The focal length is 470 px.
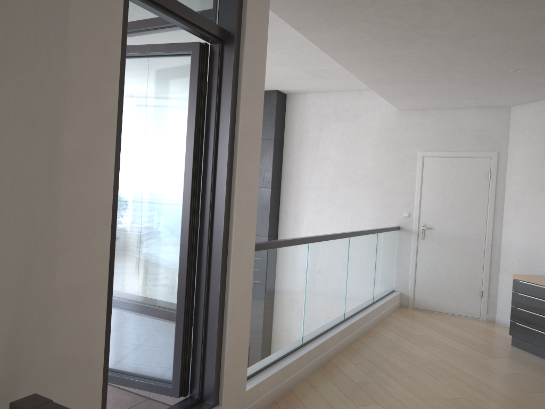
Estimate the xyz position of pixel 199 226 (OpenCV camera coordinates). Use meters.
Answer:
(-0.42, 0.12, 2.71)

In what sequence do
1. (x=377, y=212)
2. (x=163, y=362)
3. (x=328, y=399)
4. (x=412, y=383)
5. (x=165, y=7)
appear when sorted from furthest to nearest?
1. (x=377, y=212)
2. (x=412, y=383)
3. (x=328, y=399)
4. (x=163, y=362)
5. (x=165, y=7)

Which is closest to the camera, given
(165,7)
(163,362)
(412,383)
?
(165,7)

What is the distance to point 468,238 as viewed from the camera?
6.08 m

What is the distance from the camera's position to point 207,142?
269 cm

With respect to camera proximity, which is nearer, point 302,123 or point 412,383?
point 412,383

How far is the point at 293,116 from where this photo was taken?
7293 mm

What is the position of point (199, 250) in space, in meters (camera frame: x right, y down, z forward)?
(-0.42, 0.26, 2.71)

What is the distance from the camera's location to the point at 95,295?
184 centimetres

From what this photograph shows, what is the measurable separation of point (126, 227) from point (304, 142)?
4702 millimetres

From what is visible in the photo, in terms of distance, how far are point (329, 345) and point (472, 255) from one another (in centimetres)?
286

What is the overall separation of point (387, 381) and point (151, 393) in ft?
6.11

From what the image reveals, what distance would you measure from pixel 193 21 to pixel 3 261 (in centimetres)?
178

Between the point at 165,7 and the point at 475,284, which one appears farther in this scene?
the point at 475,284

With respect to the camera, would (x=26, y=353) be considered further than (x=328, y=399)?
No

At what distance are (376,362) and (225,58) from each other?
2937 millimetres

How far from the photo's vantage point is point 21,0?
3.22ft

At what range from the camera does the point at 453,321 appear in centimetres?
582

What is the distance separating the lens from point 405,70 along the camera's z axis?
14.9 feet

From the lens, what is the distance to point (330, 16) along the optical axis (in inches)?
131

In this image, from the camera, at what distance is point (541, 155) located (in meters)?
5.40

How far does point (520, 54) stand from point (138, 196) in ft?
10.7

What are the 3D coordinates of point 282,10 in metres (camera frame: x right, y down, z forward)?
(0.07, -1.34, 3.27)
